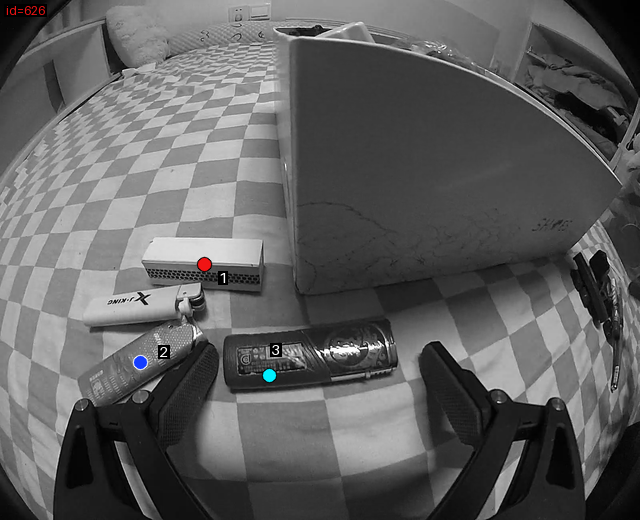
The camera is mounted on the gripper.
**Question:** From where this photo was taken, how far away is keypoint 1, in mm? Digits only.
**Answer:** 111

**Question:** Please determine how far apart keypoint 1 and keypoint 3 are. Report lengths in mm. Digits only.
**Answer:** 61

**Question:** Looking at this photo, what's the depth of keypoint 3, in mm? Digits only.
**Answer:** 96

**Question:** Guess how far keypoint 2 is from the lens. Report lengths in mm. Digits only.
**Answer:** 90

